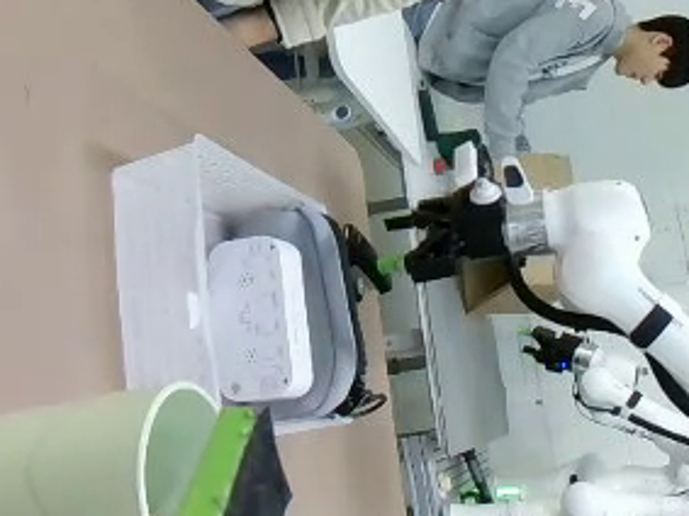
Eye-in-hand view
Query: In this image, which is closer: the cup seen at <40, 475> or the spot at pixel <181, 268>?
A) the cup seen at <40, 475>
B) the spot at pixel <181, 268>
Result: A) the cup seen at <40, 475>
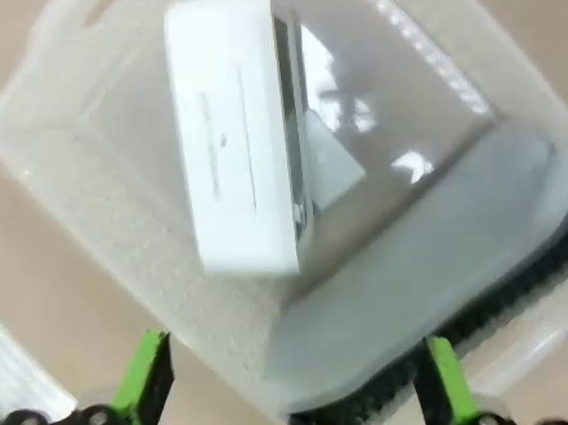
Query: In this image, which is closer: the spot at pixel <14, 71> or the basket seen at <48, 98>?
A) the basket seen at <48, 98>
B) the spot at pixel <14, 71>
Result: A) the basket seen at <48, 98>
